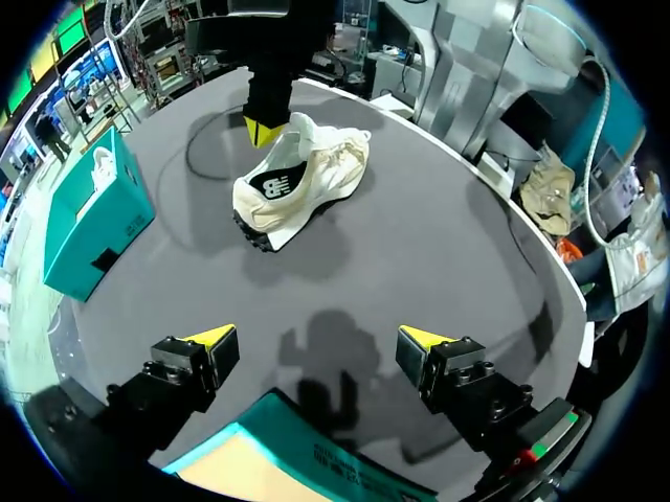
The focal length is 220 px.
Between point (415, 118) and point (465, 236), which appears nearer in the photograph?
point (465, 236)

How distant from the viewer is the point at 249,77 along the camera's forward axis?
641mm

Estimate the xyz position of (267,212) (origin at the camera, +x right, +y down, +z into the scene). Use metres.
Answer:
(-0.077, -0.048, 0.272)

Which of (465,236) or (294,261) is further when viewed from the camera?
(465,236)

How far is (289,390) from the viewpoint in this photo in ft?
0.827

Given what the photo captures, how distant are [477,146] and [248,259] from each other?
2.970 ft

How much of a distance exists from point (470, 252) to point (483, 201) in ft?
0.516

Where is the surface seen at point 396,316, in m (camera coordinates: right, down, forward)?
(0.098, 0.095, 0.300)

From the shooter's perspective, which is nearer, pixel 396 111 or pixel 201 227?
pixel 201 227

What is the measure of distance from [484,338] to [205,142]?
730mm

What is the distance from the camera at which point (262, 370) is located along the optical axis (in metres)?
0.261

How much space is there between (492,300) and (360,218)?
28.6 cm

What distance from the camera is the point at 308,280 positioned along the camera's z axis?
31.8 cm

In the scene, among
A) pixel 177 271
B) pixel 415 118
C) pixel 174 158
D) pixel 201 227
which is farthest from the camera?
pixel 415 118

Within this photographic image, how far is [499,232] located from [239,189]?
1.626 ft

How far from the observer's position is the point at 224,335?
85 mm

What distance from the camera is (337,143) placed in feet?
1.015

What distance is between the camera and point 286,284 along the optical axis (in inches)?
12.36

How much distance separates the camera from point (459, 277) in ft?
1.075

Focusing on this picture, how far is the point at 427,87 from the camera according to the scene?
609 millimetres

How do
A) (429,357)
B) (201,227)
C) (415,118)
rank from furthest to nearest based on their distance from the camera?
1. (415,118)
2. (201,227)
3. (429,357)

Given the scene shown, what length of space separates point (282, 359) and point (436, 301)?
243mm

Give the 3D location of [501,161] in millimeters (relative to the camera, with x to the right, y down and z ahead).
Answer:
(888, -455, 805)
